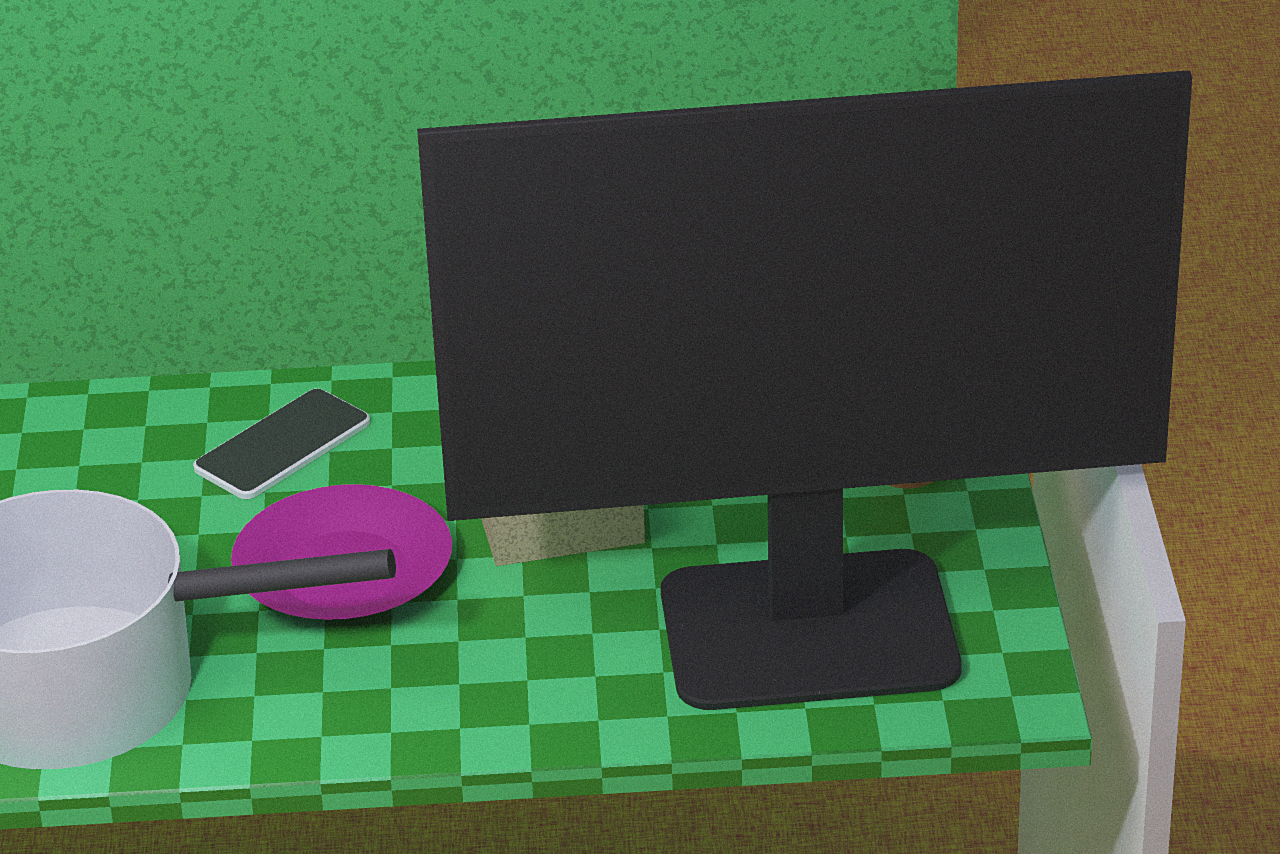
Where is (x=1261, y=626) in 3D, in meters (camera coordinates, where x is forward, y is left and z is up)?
(3.978, -0.691, -0.222)

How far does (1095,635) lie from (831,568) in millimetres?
276

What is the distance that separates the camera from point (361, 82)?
3346mm

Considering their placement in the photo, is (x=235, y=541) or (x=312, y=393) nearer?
(x=235, y=541)

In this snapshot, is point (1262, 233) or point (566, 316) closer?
point (566, 316)

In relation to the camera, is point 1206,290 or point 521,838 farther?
point 1206,290

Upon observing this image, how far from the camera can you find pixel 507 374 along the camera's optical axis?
8.579ft

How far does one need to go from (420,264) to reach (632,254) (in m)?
0.926

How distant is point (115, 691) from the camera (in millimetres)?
2660

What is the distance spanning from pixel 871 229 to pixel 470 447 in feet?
1.117

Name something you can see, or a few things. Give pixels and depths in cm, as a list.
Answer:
- plate (343, 532): 290.5 cm
- monitor (805, 336): 262.1 cm

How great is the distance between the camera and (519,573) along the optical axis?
9.386 feet

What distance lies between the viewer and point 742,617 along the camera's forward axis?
2.791 m

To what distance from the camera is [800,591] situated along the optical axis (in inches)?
109.12

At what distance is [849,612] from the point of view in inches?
109.91

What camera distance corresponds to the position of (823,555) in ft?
9.033

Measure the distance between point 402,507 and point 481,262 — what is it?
1.324 ft

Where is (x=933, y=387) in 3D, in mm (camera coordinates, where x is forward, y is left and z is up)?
(2659, -218, 29)
